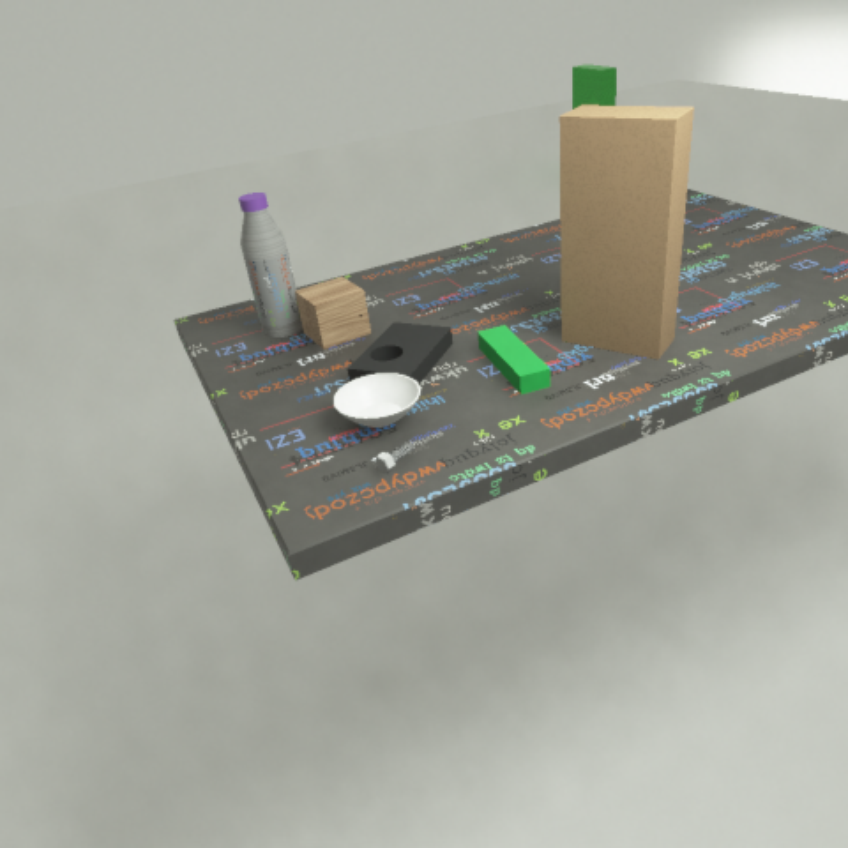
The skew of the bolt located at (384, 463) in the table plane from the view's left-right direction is 47°.
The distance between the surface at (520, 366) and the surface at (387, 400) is 135 mm.
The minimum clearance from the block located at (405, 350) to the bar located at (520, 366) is 33 mm.
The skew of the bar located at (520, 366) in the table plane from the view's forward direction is 14°.
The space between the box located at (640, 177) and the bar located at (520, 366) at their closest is 54 mm.
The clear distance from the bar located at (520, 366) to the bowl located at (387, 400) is 96 mm.
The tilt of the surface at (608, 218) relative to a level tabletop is 90°.
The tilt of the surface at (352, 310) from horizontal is 89°.
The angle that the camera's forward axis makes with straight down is 57°.
